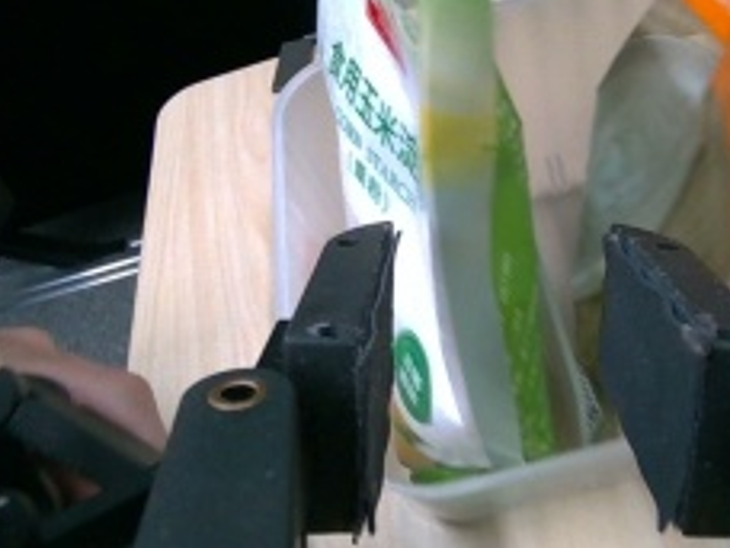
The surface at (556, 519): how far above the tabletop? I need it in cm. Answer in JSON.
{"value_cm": 0.0}
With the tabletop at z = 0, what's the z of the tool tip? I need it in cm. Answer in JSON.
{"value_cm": 14.3}
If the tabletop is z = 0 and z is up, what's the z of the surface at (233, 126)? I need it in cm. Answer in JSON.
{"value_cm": 0.0}
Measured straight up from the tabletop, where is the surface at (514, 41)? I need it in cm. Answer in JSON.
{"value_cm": 7.8}
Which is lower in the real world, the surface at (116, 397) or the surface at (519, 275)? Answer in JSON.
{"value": "surface at (519, 275)"}
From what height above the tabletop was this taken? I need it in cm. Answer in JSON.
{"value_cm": 23.4}
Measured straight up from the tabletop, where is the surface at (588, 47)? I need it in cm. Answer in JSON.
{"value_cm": 6.7}
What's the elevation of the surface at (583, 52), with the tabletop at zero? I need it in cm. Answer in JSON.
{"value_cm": 6.5}
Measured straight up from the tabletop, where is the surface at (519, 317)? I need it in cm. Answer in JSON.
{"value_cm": 7.4}
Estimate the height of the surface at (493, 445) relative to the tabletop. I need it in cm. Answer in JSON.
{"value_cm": 6.4}
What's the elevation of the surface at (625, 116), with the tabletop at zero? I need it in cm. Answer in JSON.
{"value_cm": 6.9}
